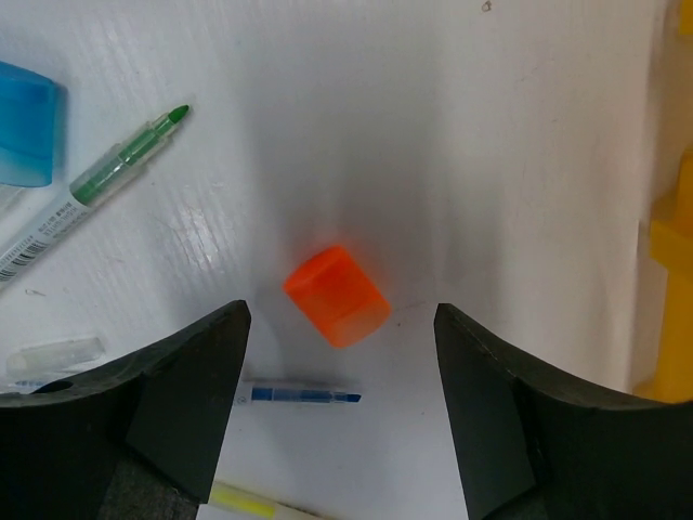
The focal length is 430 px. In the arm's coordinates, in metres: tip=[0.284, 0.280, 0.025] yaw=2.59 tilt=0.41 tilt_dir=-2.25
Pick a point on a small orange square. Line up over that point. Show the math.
Small orange square: at (337, 295)
Going straight down, the gripper lands at: (339, 311)
Gap right in the image ≈ -0.001 m
Gap up in the image ≈ 0.005 m
Image right, in the arm's axes = (cos(yaw), sin(yaw)) = (cos(2.59), sin(2.59)) = (-0.852, 0.524)
Image up, in the arm's axes = (-sin(yaw), cos(yaw)) = (-0.524, -0.852)
Move = gap right · image right + gap up · image up = -0.001 · (-0.852, 0.524) + 0.005 · (-0.524, -0.852) = (-0.002, -0.005) m
New position = tip + move = (0.284, 0.280) + (-0.002, -0.005) = (0.282, 0.275) m
Distance to move = √((-0.002)² + (-0.005)²) = 0.005 m
Lined up to begin with (within 0.02 m)? 0.005 < 0.02, so yes
